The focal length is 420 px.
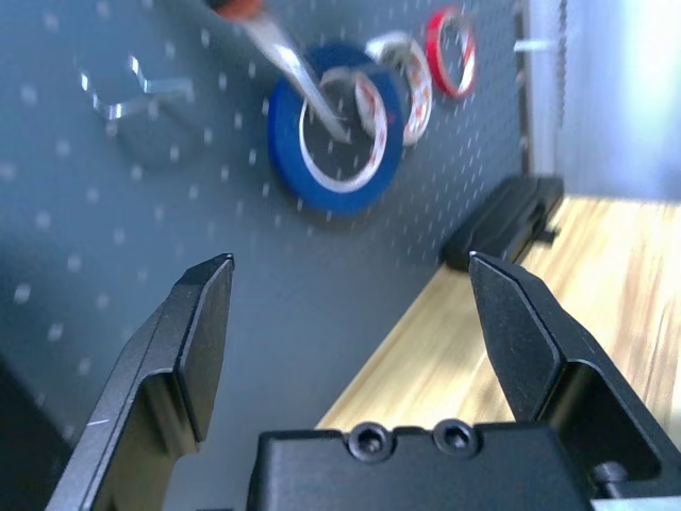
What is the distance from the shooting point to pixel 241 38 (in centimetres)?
25.3

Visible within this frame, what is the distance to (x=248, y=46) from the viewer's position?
0.257 metres

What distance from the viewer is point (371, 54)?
12.64 inches

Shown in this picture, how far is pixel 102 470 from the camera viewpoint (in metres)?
0.061

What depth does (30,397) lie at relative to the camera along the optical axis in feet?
0.627

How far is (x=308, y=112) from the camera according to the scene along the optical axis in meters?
0.292

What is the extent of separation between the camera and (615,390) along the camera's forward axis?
75 mm
